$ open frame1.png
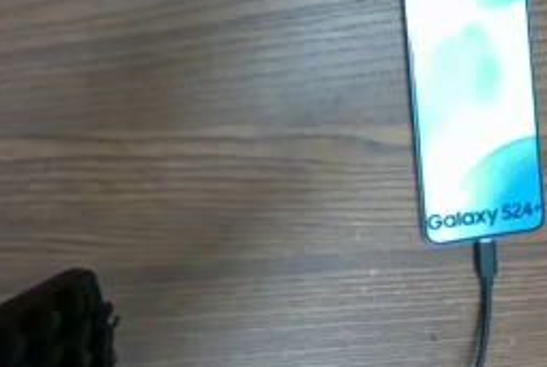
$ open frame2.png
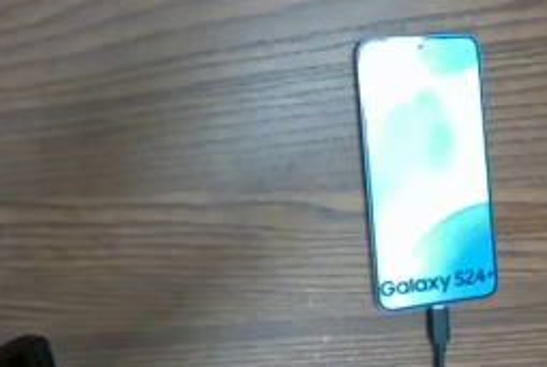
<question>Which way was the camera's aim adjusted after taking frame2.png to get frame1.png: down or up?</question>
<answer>down</answer>
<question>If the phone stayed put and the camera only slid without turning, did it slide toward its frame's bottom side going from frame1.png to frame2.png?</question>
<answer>no</answer>
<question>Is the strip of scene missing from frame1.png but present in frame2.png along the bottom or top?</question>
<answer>top</answer>
